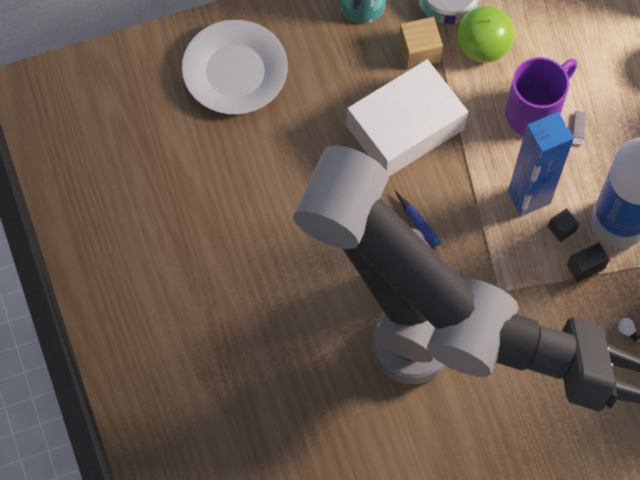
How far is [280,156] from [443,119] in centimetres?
22.8

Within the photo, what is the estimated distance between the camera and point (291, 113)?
2414 millimetres

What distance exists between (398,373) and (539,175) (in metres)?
0.310

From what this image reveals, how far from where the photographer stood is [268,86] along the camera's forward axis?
95.13 inches

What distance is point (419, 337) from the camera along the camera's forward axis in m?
2.135

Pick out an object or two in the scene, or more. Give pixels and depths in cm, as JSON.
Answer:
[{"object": "block", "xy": [588, 262], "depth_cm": 229.6}, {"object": "bulb", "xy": [628, 329], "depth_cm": 228.7}]

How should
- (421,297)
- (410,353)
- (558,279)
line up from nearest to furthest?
(421,297), (410,353), (558,279)

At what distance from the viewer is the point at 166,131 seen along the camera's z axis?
7.879 feet

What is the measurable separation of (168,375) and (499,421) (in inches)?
16.95

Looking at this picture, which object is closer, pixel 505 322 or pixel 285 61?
pixel 505 322

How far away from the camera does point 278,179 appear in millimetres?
2378

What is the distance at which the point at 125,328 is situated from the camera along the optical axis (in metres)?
2.297

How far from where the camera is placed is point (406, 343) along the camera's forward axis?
2.150 meters

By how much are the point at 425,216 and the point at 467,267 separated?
0.298 ft

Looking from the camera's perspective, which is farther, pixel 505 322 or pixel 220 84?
pixel 220 84

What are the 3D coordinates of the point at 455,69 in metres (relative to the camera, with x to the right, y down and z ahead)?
(0.188, -0.236, 2.440)

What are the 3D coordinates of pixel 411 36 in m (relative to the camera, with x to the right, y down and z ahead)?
(0.125, -0.278, 2.407)

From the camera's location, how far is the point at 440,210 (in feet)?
7.757
